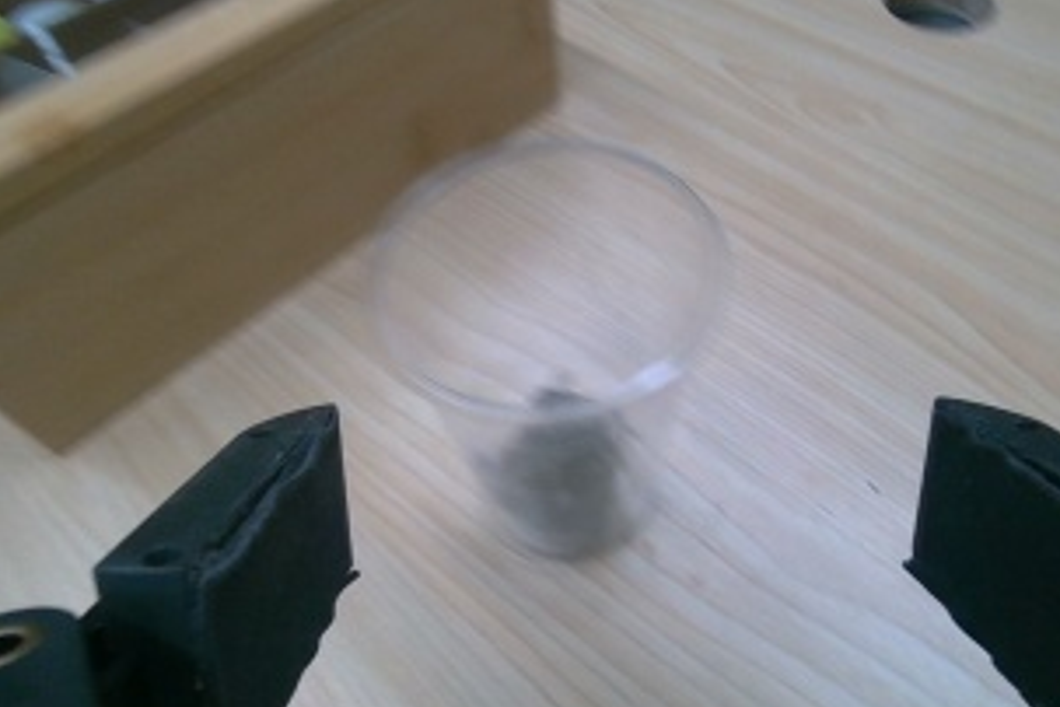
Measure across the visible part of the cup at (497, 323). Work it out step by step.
Physical span ≈ 6.0 cm
Opposite edges: (371, 281), (677, 383)
Apparent span = sqrt((677 - 371)^2 + (383 - 281)^2) = 323 px
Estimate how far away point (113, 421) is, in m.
0.243
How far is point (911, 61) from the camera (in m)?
0.326
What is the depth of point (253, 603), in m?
0.068
